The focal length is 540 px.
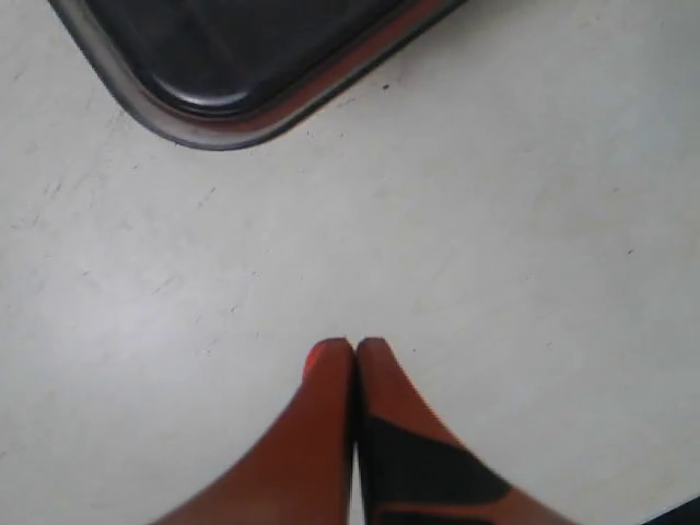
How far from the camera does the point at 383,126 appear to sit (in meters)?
0.234

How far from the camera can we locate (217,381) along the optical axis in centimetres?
27.0

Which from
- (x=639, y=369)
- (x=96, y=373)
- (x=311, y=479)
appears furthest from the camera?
(x=96, y=373)

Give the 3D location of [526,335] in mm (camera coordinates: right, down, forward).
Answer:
(79, 43, 241)

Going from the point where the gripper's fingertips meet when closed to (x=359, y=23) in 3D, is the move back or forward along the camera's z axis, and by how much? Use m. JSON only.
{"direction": "forward", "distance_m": 0.045}

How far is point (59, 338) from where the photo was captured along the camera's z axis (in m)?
0.279

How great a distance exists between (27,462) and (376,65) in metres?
0.283

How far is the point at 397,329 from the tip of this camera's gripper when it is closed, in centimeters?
13.3

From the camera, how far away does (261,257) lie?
0.254 metres

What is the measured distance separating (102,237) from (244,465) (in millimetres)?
224

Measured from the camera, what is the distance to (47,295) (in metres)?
0.276

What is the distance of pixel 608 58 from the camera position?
21.5cm

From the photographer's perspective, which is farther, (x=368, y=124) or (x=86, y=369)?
(x=86, y=369)

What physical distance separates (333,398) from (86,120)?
221 millimetres

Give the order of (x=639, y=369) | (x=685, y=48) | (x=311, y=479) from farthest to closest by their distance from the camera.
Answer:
1. (x=639, y=369)
2. (x=685, y=48)
3. (x=311, y=479)

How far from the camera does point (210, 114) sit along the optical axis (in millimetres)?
172

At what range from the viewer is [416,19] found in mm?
168

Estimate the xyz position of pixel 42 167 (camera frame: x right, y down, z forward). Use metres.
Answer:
(-0.148, -0.034, 0.263)

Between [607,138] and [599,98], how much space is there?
0.016 metres

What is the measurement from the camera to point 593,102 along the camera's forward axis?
21.9 centimetres

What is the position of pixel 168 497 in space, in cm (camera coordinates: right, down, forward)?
(-9.4, 13.6, 28.6)

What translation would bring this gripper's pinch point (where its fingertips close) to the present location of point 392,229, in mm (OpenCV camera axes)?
(18, -36, 122)

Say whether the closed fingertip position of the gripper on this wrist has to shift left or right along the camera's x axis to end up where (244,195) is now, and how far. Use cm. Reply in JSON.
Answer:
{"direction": "left", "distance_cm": 5.0}

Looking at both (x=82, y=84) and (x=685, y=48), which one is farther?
(x=82, y=84)

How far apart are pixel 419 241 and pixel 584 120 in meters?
0.083

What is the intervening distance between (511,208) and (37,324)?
0.241 metres
